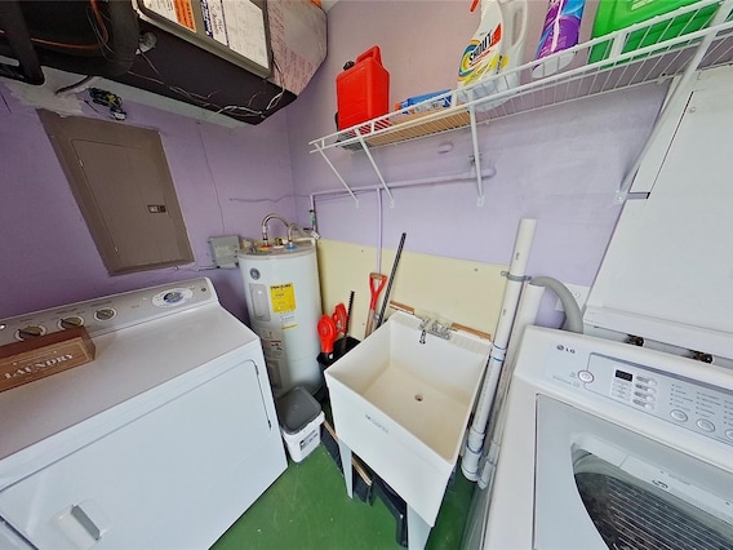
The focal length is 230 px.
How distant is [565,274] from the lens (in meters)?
0.94

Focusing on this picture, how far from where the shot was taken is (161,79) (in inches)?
39.9

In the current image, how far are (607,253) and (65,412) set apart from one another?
6.21ft

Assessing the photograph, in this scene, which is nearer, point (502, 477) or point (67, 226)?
point (502, 477)

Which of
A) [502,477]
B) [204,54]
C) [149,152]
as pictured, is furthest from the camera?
[149,152]

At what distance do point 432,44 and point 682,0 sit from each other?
834 mm

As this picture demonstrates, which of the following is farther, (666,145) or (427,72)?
(427,72)

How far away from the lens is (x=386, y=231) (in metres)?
1.45

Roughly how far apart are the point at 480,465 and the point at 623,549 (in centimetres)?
69

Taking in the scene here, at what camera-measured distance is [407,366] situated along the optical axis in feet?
4.50

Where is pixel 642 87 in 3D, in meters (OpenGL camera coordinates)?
(0.84, 0.57, -0.71)

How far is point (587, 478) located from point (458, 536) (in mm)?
847

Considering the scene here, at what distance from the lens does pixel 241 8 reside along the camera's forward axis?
0.96 metres

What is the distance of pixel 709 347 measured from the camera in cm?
70

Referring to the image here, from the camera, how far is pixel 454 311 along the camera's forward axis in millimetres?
1266

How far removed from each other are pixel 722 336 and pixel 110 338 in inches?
92.8

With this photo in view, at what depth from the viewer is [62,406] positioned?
73 centimetres

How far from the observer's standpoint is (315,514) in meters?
1.22

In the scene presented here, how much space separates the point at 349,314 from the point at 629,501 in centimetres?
148

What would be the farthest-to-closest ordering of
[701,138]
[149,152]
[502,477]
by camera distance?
[149,152]
[701,138]
[502,477]

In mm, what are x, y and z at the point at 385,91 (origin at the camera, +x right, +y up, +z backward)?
(87, 864, -1072)

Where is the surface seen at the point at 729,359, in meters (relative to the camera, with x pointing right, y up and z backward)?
(1.07, -0.25, -0.69)

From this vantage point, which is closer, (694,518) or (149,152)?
(694,518)
